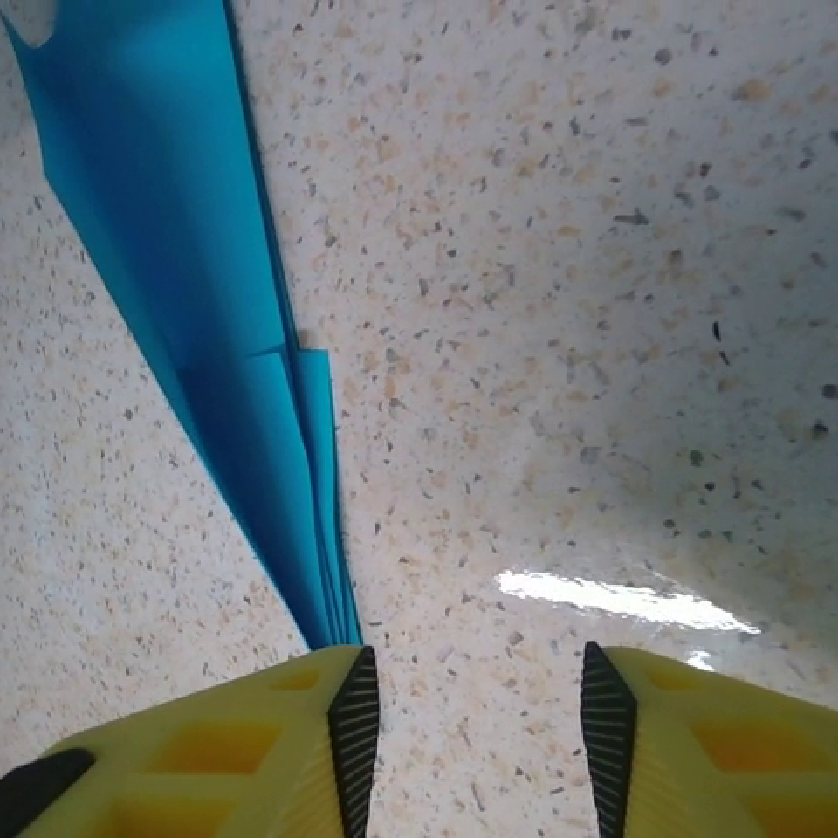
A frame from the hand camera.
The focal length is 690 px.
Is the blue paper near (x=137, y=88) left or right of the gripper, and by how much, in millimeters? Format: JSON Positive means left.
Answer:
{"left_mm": 85}
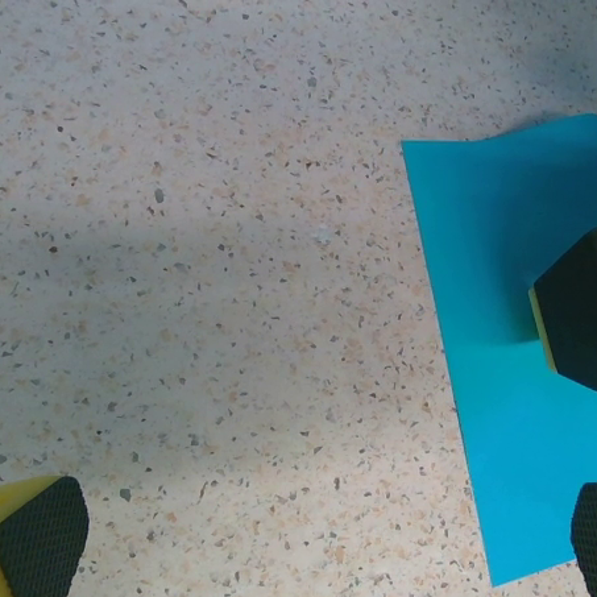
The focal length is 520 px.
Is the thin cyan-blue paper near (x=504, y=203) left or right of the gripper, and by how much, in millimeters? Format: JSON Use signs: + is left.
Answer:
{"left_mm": -81}
